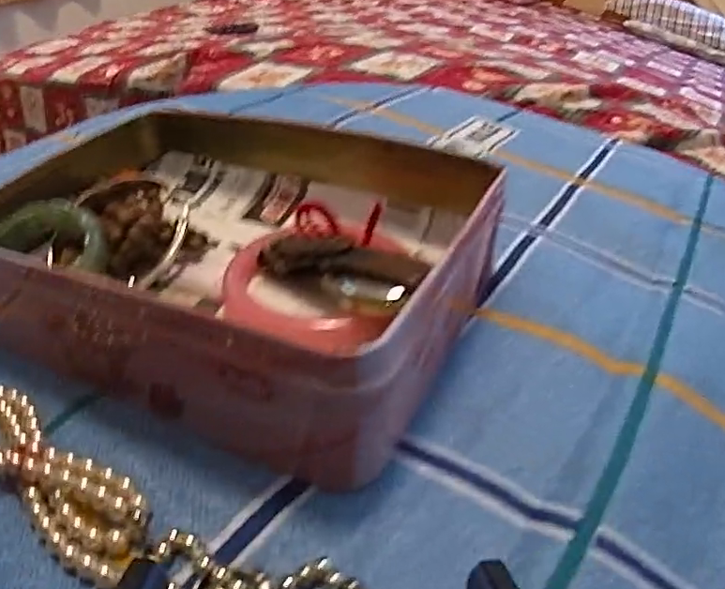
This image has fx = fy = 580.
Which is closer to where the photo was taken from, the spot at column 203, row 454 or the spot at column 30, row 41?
The spot at column 203, row 454
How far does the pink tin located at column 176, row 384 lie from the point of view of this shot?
Approx. 15.6 cm
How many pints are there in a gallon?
Eight pints
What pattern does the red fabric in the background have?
It has a patchwork-like pattern of red and cream squares.
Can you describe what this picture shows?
An open pink tin holding bangles and other small items sits on a blue striped cloth, with strings of shiny beads in front and a red patterned cover behind.
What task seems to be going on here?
Sorting or putting away jewellery
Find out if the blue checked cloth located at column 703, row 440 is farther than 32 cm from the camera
No
